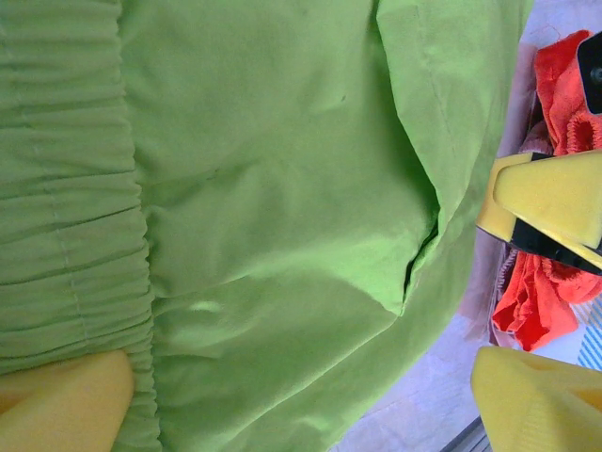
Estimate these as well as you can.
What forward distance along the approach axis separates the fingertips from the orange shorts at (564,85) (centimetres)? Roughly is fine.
28 centimetres
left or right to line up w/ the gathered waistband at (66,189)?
Left
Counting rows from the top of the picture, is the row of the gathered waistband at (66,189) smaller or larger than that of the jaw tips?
Smaller
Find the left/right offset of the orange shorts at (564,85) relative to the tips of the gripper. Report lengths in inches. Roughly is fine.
9 inches right
